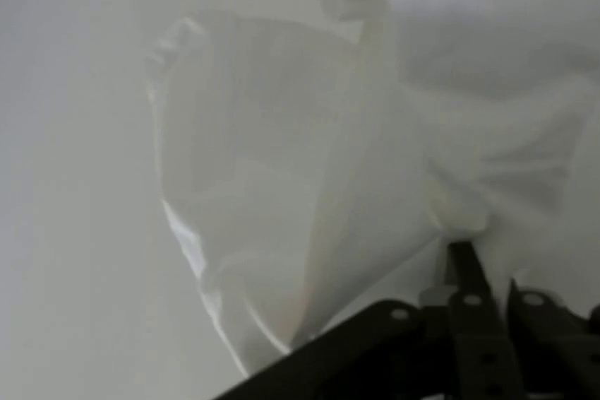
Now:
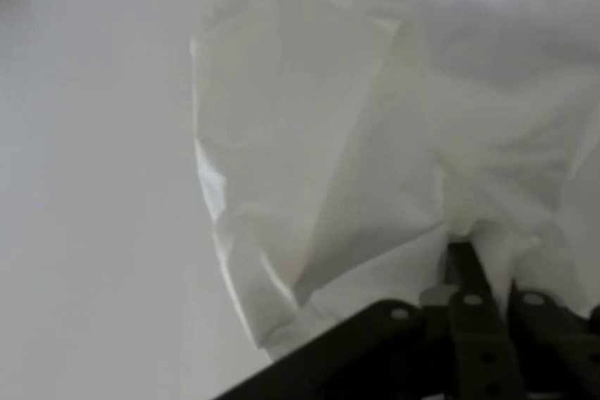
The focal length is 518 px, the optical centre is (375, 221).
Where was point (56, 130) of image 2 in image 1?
[19, 264]
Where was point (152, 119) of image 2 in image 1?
[105, 237]
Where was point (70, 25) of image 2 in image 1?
[14, 162]
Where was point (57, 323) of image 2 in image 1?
out of view
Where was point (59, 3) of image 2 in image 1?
[0, 145]
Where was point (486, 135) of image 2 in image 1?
[402, 198]
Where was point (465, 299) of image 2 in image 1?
on the gripper
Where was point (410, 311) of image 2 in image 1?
on the gripper
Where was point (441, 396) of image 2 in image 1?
on the gripper
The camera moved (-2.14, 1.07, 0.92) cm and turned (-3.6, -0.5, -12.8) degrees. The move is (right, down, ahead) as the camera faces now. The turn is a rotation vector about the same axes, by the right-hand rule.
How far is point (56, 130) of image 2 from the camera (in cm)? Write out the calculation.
In image 1: (19, 264)
Lens distortion: small
Without the rotation = (19, 264) rotated by (3.6, 0.5, 12.8) degrees = (28, 152)
Disparity in x = 28 − 56 = -28 px
Pixels from centre = 28 − 375 = -347 px
Depth = (focal length × move right − pixels from centre × move ahead) / disparity = (518 × (-2.14) − (-347) × 0.92) / (-28) = (-1108.52 − (-319.24)) / (-28) = -789.28 / (-28) = 28.2 cm
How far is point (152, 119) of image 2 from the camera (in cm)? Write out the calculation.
In image 1: (105, 237)
Lens distortion: small
Without the rotation = (105, 237) rotated by (3.6, 0.5, 12.8) degrees = (116, 145)
Disparity in x = 116 − 152 = -36 px
Pixels from centre = 116 − 375 = -259 px
Depth = (focal length × move right − pixels from centre × move ahead) / disparity = (518 × (-2.14) − (-259) × 0.92) / (-36) = (-1108.52 − (-238.28)) / (-36) = -870.24 / (-36) = 24.2 cm
